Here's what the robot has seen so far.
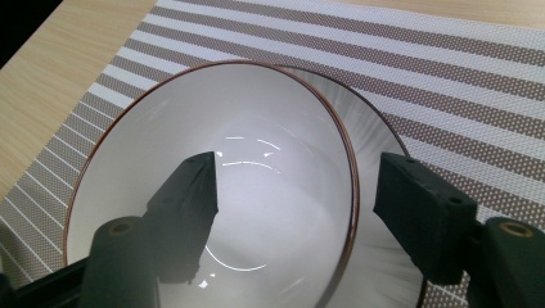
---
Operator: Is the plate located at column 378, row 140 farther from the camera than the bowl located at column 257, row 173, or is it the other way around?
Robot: The bowl sits farther back.
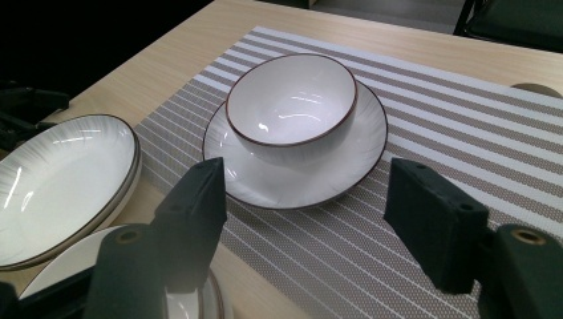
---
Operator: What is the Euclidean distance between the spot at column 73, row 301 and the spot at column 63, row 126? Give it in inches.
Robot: I'd say 14.4 in.
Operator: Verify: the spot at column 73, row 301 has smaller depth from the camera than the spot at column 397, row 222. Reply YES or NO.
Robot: YES
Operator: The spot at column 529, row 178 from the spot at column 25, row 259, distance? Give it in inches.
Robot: That's roughly 16.8 in.
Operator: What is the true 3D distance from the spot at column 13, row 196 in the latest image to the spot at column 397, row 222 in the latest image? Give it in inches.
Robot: Roughly 15.9 in.
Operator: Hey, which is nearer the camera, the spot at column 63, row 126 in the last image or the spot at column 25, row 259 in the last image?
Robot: The spot at column 25, row 259 in the last image, I think.
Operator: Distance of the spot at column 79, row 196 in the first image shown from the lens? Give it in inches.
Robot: Depth: 4.6 in.
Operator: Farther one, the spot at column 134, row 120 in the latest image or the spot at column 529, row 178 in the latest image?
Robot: The spot at column 134, row 120 in the latest image is the farther one.
